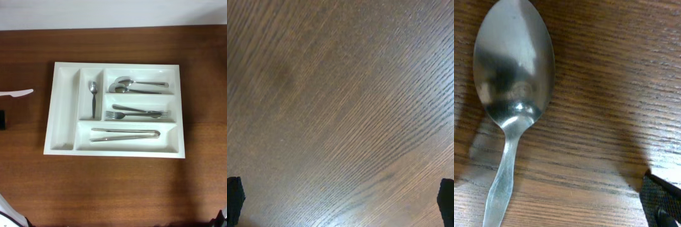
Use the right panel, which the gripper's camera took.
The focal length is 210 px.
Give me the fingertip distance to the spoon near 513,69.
5.6 cm
